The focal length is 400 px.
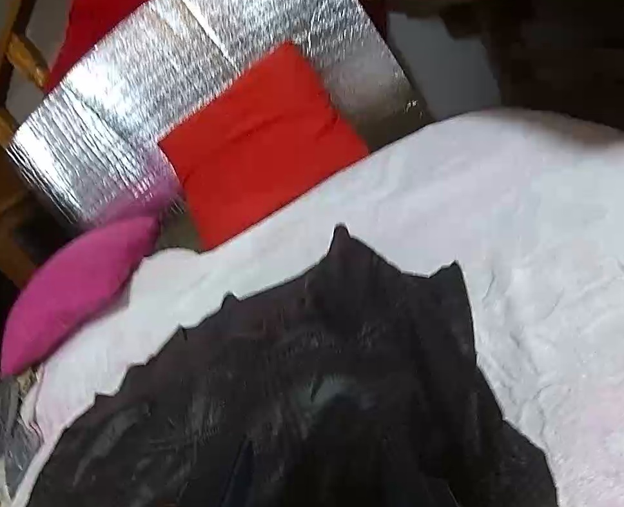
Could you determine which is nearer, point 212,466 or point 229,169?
point 212,466

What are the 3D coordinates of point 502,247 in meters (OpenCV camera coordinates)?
(0.159, -0.011, 0.308)

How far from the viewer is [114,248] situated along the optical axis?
0.720 metres

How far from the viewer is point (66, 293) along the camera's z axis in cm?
61.9

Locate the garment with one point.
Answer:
(305, 400)

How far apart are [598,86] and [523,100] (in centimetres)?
27.6

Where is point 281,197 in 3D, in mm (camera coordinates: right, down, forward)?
(-58, -108, 756)

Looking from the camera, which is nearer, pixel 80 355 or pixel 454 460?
pixel 454 460

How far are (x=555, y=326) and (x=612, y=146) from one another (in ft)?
0.874

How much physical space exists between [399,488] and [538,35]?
1007 millimetres

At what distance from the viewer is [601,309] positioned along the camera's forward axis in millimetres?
207

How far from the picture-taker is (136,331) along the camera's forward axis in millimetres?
607

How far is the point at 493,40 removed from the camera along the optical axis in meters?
0.808

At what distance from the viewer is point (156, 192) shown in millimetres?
1005

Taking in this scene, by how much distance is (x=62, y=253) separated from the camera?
2.493 ft

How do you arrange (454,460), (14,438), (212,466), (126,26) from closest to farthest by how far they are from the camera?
(212,466) → (454,460) → (14,438) → (126,26)

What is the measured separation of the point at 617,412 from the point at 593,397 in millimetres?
18

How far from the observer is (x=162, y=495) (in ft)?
0.674
